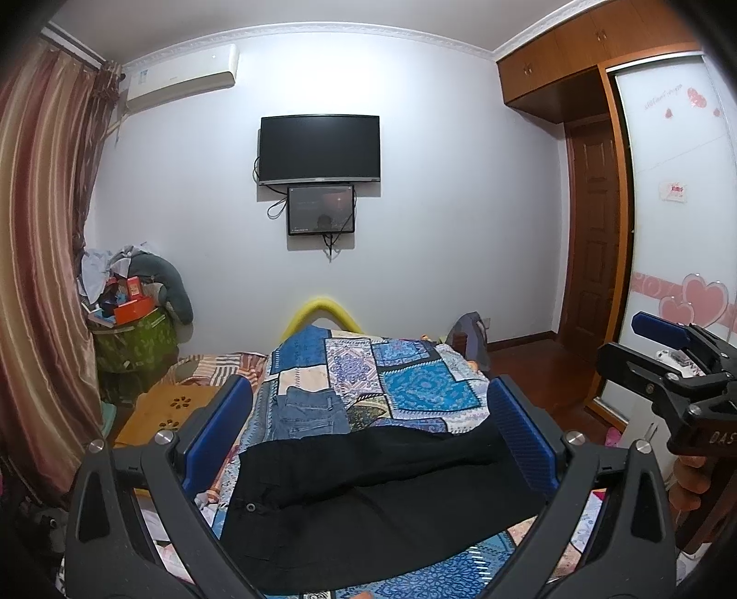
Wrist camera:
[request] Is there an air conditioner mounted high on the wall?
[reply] Yes, a white air conditioner is mounted high on the wall at the left.
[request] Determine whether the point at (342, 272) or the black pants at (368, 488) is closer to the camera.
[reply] The black pants at (368, 488).
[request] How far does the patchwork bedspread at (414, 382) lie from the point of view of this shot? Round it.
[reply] 3 feet.
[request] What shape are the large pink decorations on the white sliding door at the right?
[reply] They are heart-shaped.
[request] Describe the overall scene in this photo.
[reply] This is a bedroom with pale walls, a bed with a colourful cover and clothes laid out on it. Striped curtains hang on the left, and wooden cabinets and a decorated white sliding door are on the right. Dark gripper jaws with blue pads frame the foreground.
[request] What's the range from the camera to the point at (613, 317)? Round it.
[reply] 4 feet.
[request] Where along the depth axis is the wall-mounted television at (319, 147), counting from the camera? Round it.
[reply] 5 feet.
